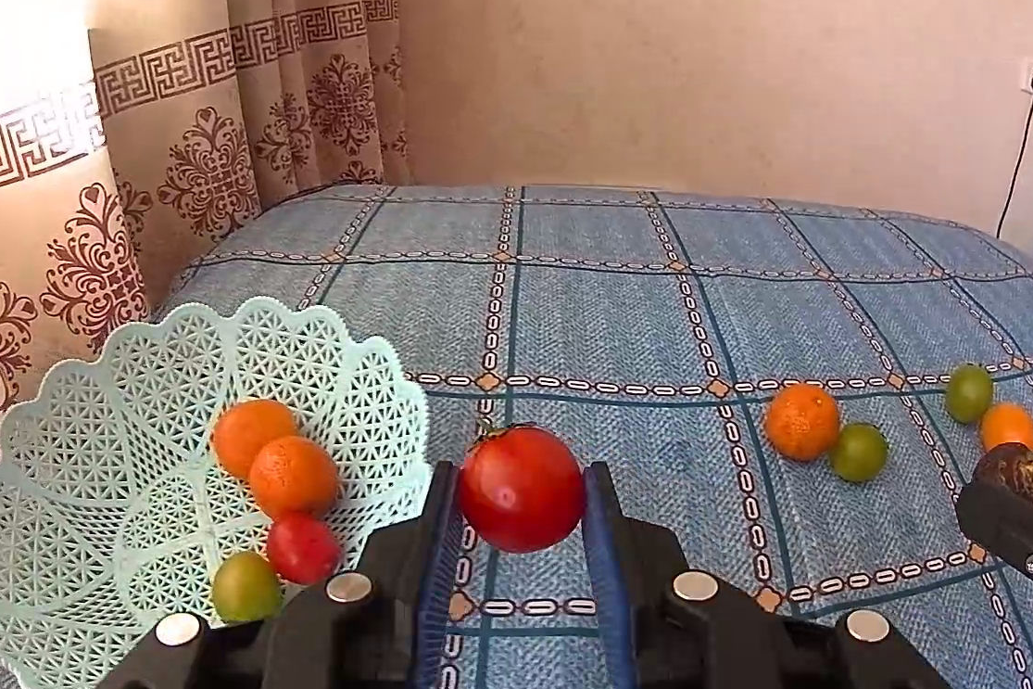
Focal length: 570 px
Where in the image do you see the blue checked bedspread, and how far from the camera (in cm)? Not visible? Then just say 'unknown'.
=> (708, 307), 36.3 cm
Give the pixel coordinates of a pale green lattice basket. Not visible? Then just say 'unknown'.
=> (61, 473)
the red tomato at (522, 490), width
Reply in plain English. Not visible? Then just say 'unknown'.
=> I'd estimate 2.6 cm.
